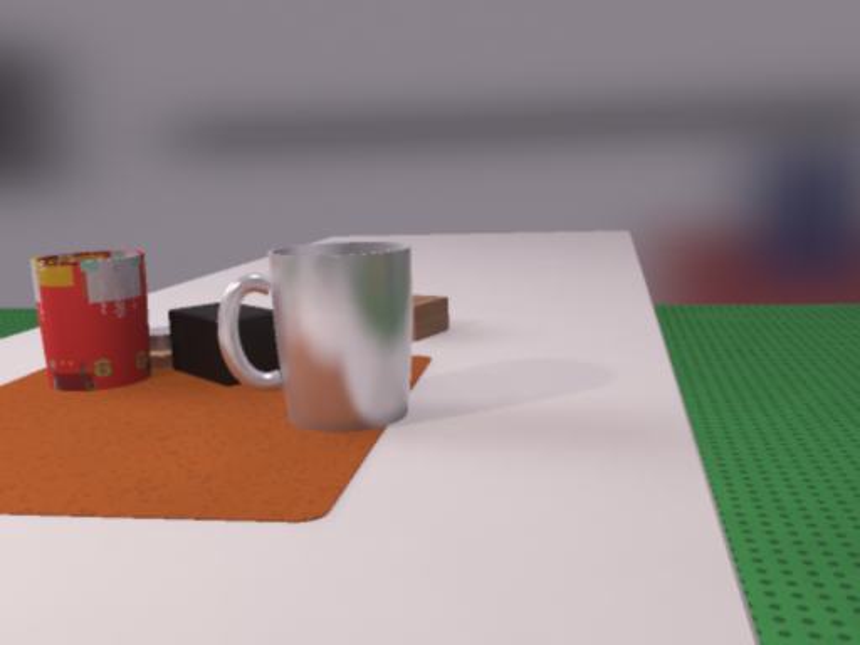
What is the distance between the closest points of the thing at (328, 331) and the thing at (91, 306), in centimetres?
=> 12.0
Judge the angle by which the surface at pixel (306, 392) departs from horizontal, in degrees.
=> 84
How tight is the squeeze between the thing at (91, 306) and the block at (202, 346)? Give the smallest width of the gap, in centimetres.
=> 1.2
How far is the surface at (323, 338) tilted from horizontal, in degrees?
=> 87
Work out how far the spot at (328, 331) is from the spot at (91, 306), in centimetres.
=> 18.8
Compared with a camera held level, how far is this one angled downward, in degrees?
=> 10
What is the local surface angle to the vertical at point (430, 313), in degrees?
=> 1
